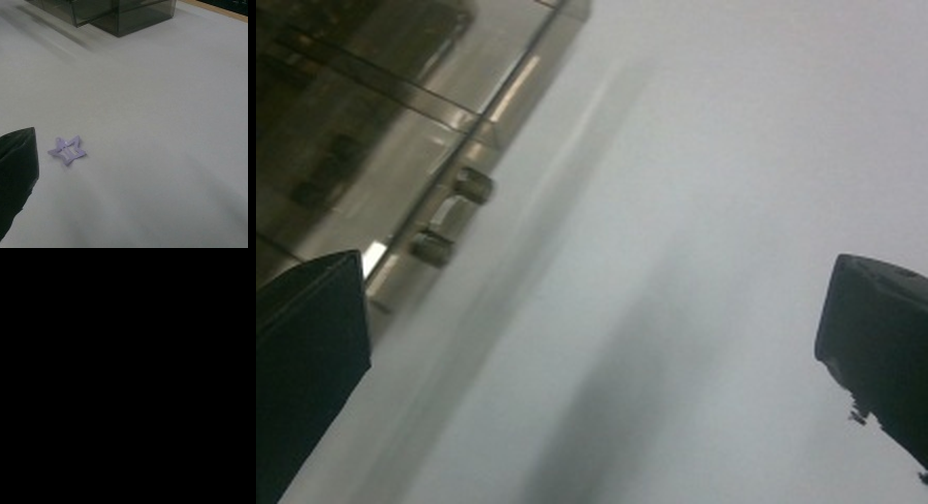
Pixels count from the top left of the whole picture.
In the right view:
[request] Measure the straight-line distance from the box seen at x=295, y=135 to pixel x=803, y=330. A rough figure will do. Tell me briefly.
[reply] Just about 21 cm.
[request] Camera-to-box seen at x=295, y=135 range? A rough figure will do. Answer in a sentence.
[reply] It's about 16 cm away.
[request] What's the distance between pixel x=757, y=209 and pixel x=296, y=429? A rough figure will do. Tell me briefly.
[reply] Estimated: 19 cm.
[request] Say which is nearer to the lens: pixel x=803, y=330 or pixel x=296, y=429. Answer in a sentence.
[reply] The closer one is pixel x=296, y=429.
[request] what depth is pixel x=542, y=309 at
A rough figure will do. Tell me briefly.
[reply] 18 cm.
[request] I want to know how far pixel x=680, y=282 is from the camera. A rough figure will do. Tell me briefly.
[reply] 19 cm or so.
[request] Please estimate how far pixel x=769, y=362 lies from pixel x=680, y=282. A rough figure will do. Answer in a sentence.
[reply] I'd say 4 cm.
